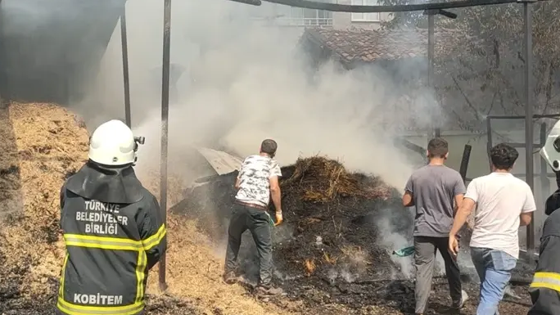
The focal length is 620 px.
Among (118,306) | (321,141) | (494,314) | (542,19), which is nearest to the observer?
(118,306)

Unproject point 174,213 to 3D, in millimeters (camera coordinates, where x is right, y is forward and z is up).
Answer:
(-1604, 9331, -846)

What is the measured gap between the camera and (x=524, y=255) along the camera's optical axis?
8582mm

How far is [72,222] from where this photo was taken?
345 cm

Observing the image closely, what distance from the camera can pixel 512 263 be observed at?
5.78 meters

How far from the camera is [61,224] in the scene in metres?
3.52

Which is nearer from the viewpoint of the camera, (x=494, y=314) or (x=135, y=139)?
(x=135, y=139)

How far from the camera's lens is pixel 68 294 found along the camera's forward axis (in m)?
3.40

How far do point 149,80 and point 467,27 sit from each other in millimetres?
9925

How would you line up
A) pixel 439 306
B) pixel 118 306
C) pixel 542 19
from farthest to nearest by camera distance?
pixel 542 19 > pixel 439 306 > pixel 118 306

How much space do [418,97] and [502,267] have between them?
38.4ft

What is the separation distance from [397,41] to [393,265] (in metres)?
12.9

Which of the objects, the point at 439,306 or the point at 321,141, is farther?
the point at 321,141

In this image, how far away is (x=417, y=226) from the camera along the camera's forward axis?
653 cm

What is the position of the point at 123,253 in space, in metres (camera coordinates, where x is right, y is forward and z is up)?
(-0.90, 3.48, -0.55)

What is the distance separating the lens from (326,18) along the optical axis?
3188 cm

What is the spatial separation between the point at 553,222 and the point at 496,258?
355 centimetres

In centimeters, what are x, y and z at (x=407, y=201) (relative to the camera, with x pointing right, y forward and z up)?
(134, 671, -47)

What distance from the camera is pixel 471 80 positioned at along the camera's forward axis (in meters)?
17.7

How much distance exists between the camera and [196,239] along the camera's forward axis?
8978 mm

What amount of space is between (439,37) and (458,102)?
2.34 m

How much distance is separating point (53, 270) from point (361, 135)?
364 inches

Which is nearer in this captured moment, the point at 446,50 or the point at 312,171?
the point at 312,171
